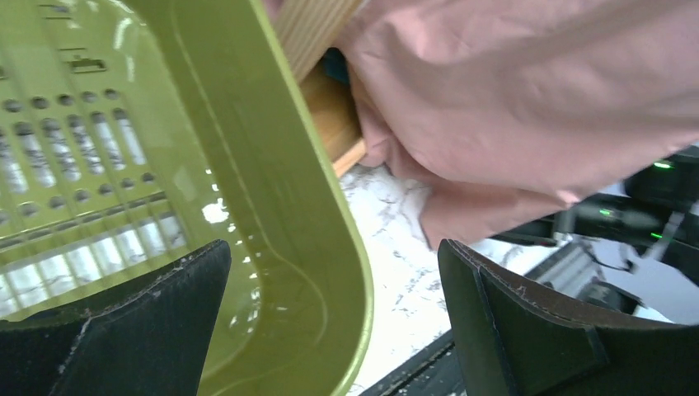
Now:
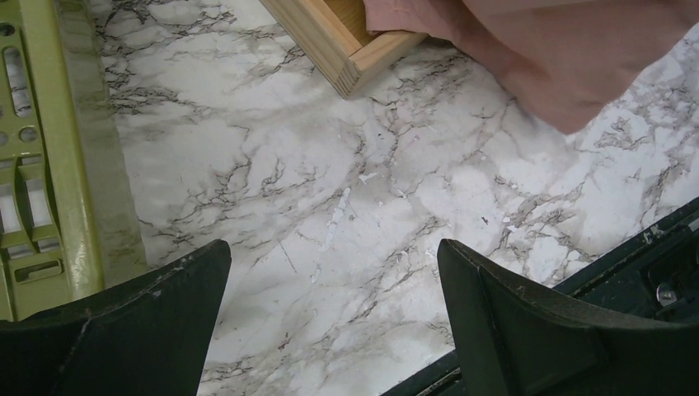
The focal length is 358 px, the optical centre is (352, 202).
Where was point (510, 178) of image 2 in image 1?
[405, 252]
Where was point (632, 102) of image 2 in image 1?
hidden
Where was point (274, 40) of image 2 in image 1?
hidden
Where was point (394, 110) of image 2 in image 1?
hidden
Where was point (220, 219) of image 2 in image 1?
hidden
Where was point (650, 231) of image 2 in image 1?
hidden
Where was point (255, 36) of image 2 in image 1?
hidden
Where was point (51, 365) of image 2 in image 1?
on the gripper
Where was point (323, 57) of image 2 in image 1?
hidden
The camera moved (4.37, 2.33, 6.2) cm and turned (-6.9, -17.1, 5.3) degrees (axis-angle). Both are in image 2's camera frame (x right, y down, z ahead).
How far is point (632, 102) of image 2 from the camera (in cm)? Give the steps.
Match in image 1: hidden, so can't triangulate
Estimated depth ≈ 44.8 cm
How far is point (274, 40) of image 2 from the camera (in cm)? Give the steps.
Match in image 1: hidden, so can't triangulate
Estimated depth ≈ 32.3 cm
